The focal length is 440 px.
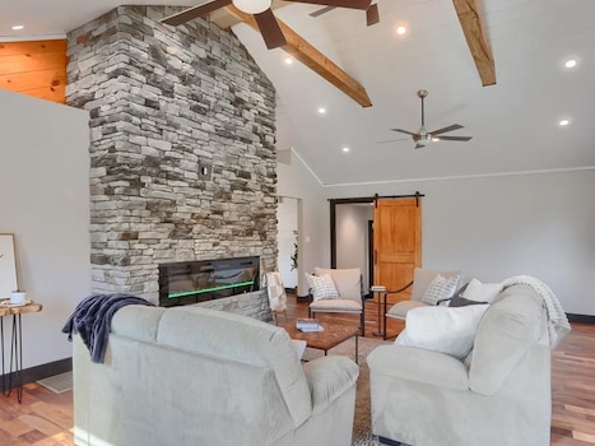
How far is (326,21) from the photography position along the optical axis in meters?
5.17

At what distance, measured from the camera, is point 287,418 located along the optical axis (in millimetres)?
1940

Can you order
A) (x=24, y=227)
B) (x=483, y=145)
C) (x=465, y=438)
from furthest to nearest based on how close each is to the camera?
(x=483, y=145) → (x=24, y=227) → (x=465, y=438)

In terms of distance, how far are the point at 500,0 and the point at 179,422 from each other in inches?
190

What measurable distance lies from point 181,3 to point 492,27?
133 inches

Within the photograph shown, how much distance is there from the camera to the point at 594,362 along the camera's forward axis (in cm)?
499

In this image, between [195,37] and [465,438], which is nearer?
[465,438]

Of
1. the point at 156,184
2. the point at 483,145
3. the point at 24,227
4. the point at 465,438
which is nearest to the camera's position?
the point at 465,438

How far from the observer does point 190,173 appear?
4.97 metres

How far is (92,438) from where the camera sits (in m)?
2.51

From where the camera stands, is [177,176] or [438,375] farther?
[177,176]

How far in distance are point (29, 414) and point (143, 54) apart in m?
3.46

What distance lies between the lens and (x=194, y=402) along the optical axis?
79.2 inches

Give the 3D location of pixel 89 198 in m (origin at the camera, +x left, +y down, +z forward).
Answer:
(2.13, -0.25, 4.28)

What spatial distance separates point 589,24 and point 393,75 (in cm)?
206

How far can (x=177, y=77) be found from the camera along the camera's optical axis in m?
4.82

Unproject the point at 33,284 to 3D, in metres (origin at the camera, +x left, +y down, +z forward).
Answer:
(2.41, 0.56, 3.76)

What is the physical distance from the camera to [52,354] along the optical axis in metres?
3.94

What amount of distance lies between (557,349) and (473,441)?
3.60 metres

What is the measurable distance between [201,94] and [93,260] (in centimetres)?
232

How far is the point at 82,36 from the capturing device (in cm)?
445

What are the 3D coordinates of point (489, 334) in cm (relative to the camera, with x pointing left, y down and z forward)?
(-104, 61, 249)

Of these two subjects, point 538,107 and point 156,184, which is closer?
point 156,184
